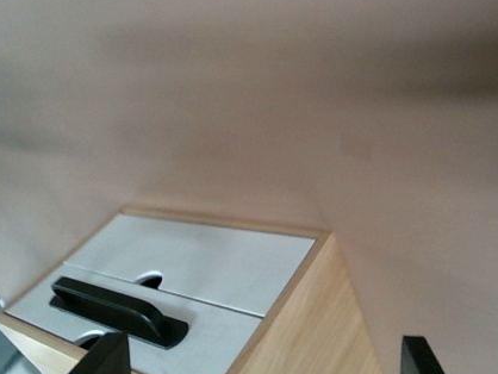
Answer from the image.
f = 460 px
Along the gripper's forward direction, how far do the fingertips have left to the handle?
250 millimetres
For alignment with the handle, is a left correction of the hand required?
Yep
